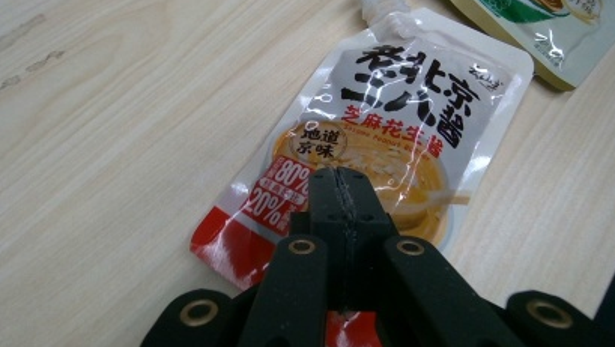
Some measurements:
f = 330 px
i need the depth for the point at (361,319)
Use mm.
The estimated depth of the point at (361,319) from the camera is 103 mm.
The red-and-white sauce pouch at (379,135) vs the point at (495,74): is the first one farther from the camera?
No
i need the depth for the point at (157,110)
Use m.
Relative to the camera, the point at (157,110) sits at a depth of 0.156 m.
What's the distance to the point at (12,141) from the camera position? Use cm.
The point at (12,141) has a depth from the camera of 14.6 cm.
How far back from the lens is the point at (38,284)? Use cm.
Seen from the camera, the point at (38,284) lies at a depth of 12.6 cm.
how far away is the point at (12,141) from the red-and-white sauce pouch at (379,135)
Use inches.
The actual distance between the red-and-white sauce pouch at (379,135) and the point at (12,141) is close to 6.5 in.
